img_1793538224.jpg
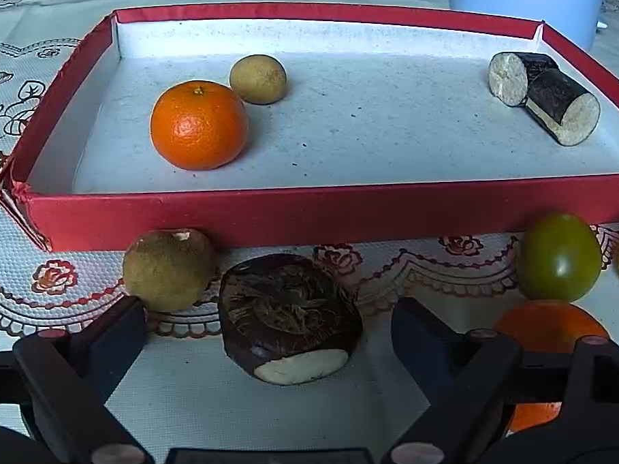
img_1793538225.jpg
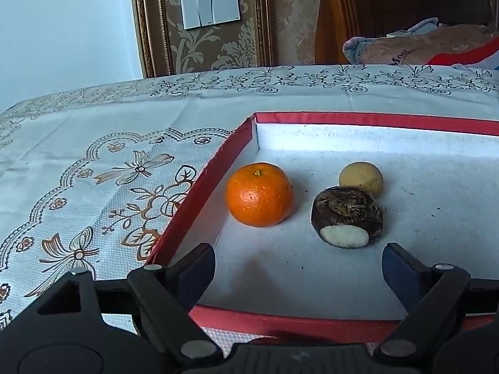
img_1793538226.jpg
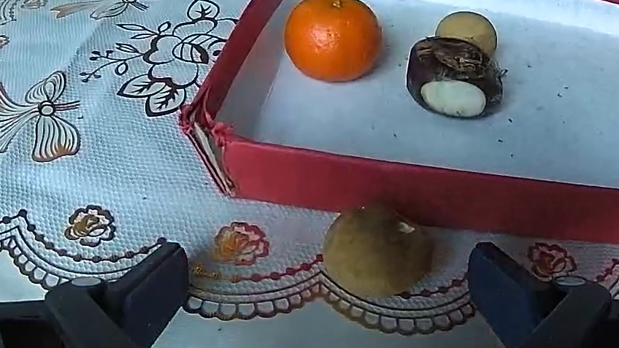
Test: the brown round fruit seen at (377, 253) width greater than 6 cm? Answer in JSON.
{"answer": false}
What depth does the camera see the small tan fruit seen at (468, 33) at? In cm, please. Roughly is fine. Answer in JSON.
{"answer_cm": 25}
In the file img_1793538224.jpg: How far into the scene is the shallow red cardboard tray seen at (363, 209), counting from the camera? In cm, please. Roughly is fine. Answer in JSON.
{"answer_cm": 18}
